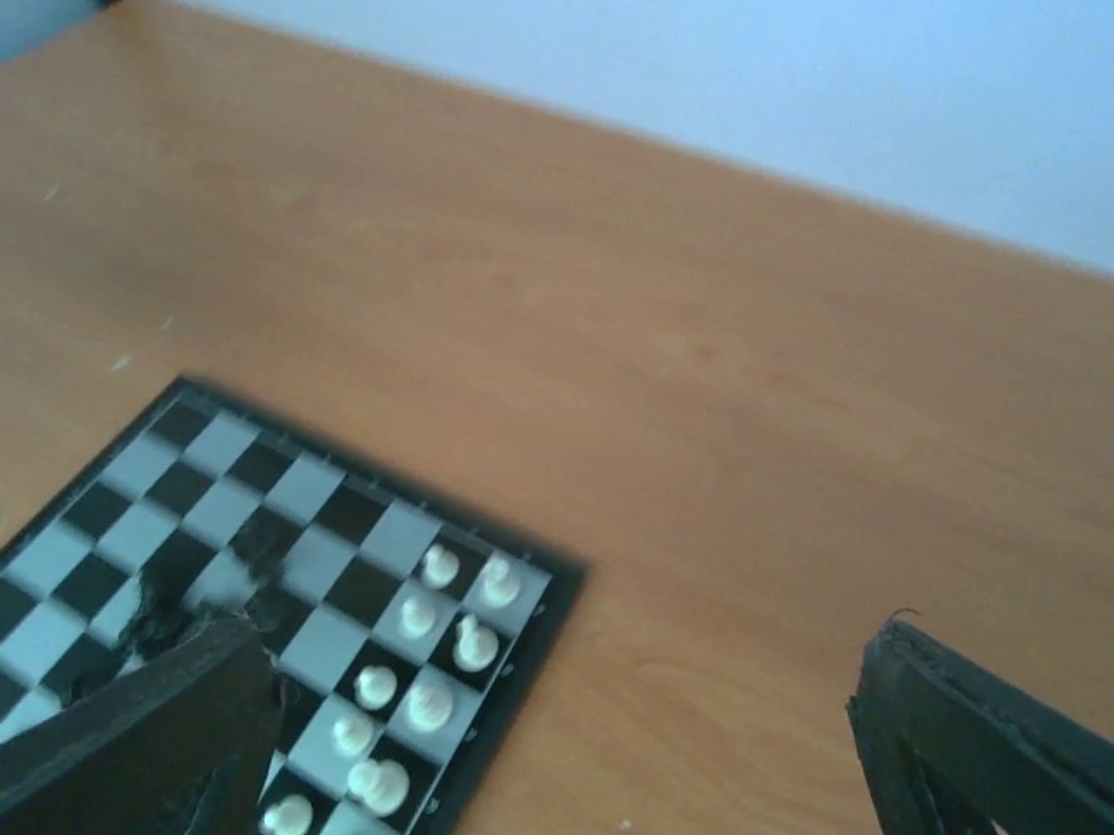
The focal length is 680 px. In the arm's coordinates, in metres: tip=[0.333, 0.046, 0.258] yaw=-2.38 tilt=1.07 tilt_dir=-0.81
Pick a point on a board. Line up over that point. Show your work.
Board: at (211, 468)
Going straight down, the gripper lands at: (564, 821)
Gap right in the picture ~ -0.201 m
Gap up in the picture ~ 0.167 m
Picture right, in the arm's axes = (cos(yaw), sin(yaw)) = (cos(-2.38), sin(-2.38)) = (-0.724, -0.690)
Picture up, in the arm's axes = (-sin(yaw), cos(yaw)) = (0.690, -0.724)
Move = gap right * picture right + gap up * picture up = -0.201 * (-0.724, -0.690) + 0.167 * (0.690, -0.724) = (0.261, 0.018) m
Target = tip + move = (0.333, 0.046) + (0.261, 0.018) = (0.594, 0.064) m
Distance to move = sqrt(0.261**2 + 0.018**2) = 0.262 m
Already lined up (within 0.02 m)? 0.262 >= 0.02, so no
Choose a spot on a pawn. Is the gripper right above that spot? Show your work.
Pawn: at (477, 644)
Going straight down, the gripper lands at: (564, 821)
Gap right in the picture ~ -0.041 m
Gap up in the picture ~ 0.070 m
Picture right, in the arm's axes = (cos(yaw), sin(yaw)) = (cos(-2.38), sin(-2.38)) = (-0.724, -0.690)
Picture up, in the arm's axes = (-sin(yaw), cos(yaw)) = (0.690, -0.724)
Move = gap right * picture right + gap up * picture up = -0.041 * (-0.724, -0.690) + 0.070 * (0.690, -0.724) = (0.078, -0.022) m
Target = tip + move = (0.333, 0.046) + (0.078, -0.022) = (0.411, 0.024) m
Distance to move = sqrt(0.078**2 + (-0.022)**2) = 0.081 m
Lined up (within 0.02 m)? 0.081 >= 0.02, so no
